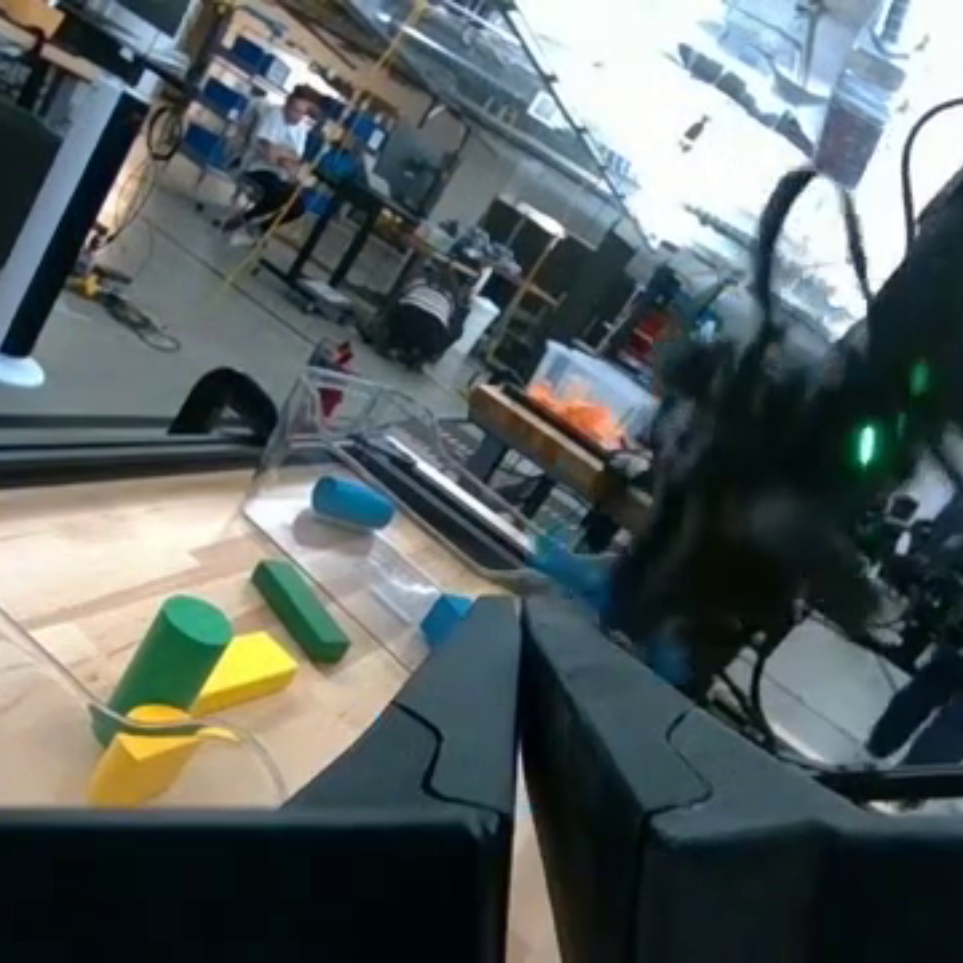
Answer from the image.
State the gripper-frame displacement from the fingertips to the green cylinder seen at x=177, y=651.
left by 11.0 centimetres / down by 11.2 centimetres / forward by 18.6 centimetres

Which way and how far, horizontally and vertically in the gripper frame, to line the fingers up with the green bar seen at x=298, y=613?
left by 9.3 centimetres / down by 17.6 centimetres

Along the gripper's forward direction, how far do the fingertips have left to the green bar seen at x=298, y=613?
approximately 33.6 centimetres

